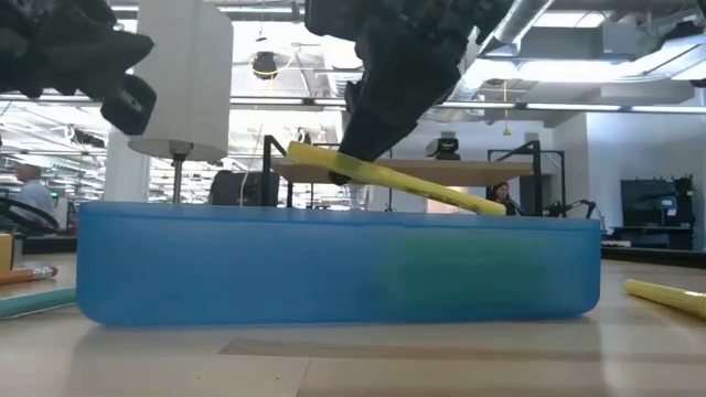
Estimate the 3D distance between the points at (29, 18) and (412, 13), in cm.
32.4
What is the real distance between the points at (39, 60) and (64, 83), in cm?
2.6
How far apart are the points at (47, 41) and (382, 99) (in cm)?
29.3
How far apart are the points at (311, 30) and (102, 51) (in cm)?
19.2
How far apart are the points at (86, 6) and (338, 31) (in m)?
0.28
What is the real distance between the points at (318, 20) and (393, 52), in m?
0.08
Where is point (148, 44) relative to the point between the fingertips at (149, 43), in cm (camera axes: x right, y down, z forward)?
0.1, 0.2, -0.3
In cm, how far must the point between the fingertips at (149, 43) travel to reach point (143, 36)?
0.6
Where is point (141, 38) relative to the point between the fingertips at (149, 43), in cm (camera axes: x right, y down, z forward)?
-0.5, -0.4, -0.3
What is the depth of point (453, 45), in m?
0.19
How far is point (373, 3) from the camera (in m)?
0.23
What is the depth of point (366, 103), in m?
0.20
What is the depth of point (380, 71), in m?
0.20
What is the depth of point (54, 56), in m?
0.30
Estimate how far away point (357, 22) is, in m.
0.24
